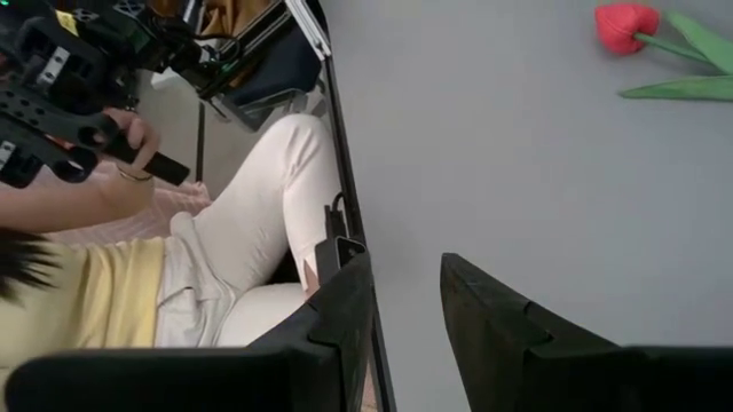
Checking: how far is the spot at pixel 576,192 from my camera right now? approximately 10.7 inches
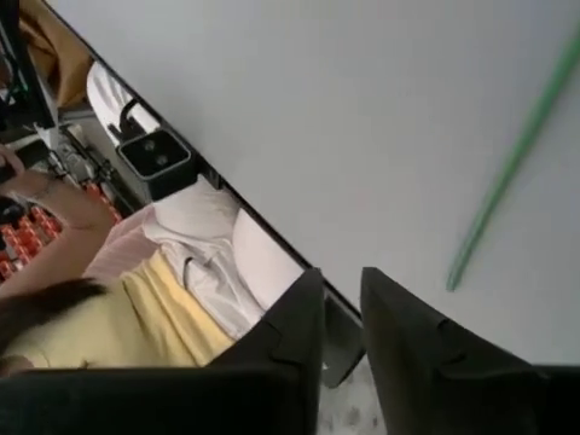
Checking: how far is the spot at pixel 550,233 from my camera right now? approximately 5.2 inches
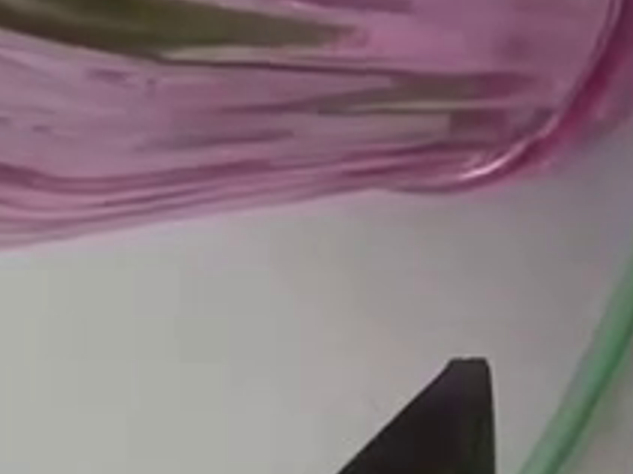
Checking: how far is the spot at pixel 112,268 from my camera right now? approximately 7.7 inches
